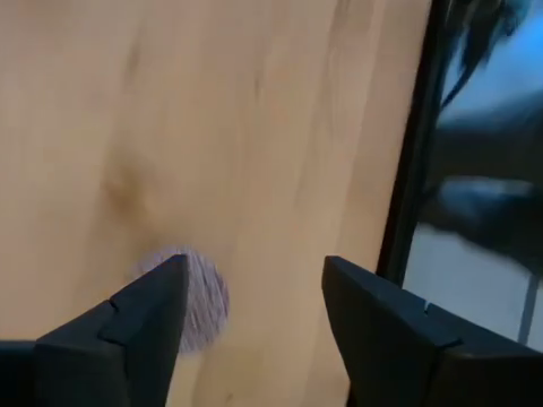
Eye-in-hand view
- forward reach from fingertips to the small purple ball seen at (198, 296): 9.3 cm
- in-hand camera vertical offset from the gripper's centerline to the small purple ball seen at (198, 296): Down 7.1 cm
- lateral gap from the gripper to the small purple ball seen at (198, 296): Left 2.4 cm
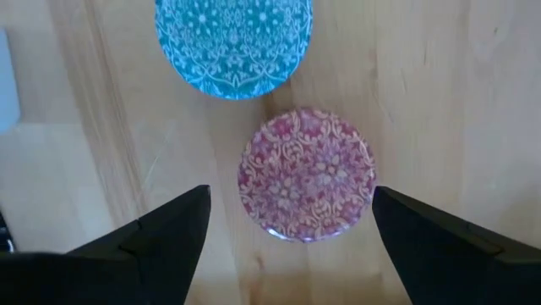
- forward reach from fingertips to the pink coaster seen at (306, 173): 0.9 cm
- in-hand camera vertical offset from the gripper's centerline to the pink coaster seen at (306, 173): Up 0.7 cm
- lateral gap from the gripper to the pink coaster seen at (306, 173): Right 0.5 cm
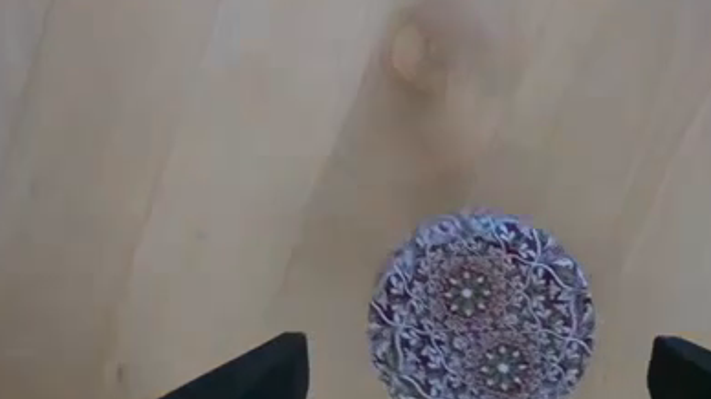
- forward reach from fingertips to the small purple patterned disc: 5.0 cm
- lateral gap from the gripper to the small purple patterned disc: Right 0.6 cm
